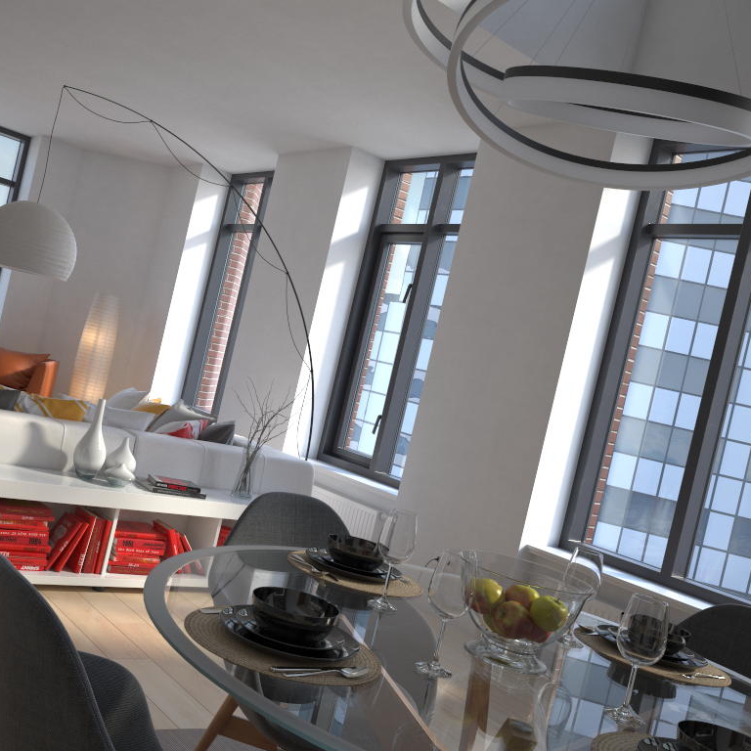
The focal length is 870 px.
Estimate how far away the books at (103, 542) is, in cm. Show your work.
Opposite edges: (105, 511), (97, 574)
Physical size ≈ 31.1 cm
Size in the image = sqrt((105 - 97)^2 + (574 - 511)^2) = 64 px
Depth = focal length * physical size / size in the image = 870 * 31.1 / 64 = 422.8 cm
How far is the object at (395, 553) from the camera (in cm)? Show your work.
Opposite edges: (404, 510), (379, 611)
Physical size ≈ 23.7 cm
Size in the image = sqrt((404 - 379)^2 + (611 - 510)^2) = 104 px
Depth = focal length * physical size / size in the image = 870 * 23.7 / 104 = 198.3 cm
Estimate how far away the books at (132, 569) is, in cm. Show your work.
Opposite edges: (107, 566), (150, 571)
Physical size ≈ 21.8 cm
Size in the image = sqrt((150 - 107)^2 + (571 - 566)^2) = 43 px
Depth = focal length * physical size / size in the image = 870 * 21.8 / 43 = 441.1 cm
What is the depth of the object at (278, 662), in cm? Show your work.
Opposite edges: (185, 630), (381, 671)
Physical size ≈ 35.5 cm
Size in the image = sqrt((381 - 185)^2 + (671 - 630)^2) = 200 px
Depth = focal length * physical size / size in the image = 870 * 35.5 / 200 = 154.4 cm
